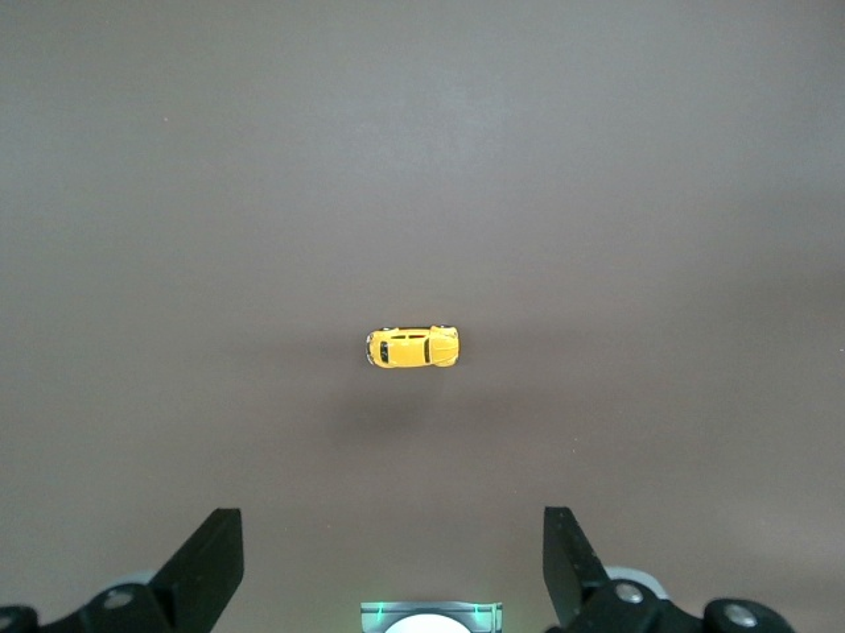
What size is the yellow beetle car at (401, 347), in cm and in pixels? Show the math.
Real span ≈ 10.9 cm
Edges: (366, 348), (458, 346)
Apparent span = √((458 - 366)² + (348 - 346)²) = 92 px
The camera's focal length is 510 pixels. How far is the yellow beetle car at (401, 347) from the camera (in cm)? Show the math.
Distance from the camera = focal length × real span / apparent span = 510 × 10.9 / 92 = 60.4 cm
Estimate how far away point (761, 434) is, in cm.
64.7
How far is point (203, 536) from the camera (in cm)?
15.1
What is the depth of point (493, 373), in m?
0.634
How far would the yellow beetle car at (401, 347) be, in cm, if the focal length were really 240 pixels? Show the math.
Distance from the camera = focal length × real span / apparent span = 240 × 10.9 / 92 = 28.4 cm
